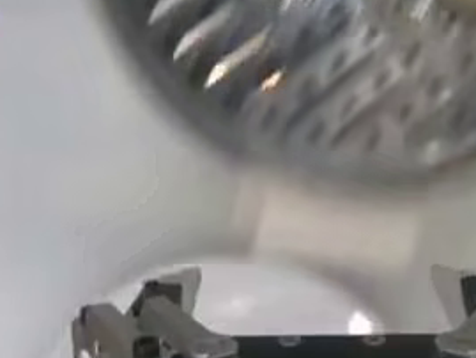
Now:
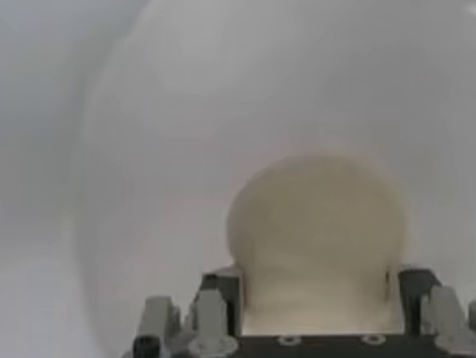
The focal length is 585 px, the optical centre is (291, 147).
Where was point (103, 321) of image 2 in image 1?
out of view
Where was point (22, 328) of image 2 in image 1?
out of view
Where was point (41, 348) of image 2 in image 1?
out of view
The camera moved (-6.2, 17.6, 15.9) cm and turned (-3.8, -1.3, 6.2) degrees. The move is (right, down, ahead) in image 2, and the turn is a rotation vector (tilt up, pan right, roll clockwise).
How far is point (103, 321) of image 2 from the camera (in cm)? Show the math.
Same point in image 1: out of view, so can't triangulate
Depth by eye ≈ 28.8 cm
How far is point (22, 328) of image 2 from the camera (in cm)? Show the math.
Same point in image 1: out of view, so can't triangulate
Depth by eye ≈ 28.6 cm
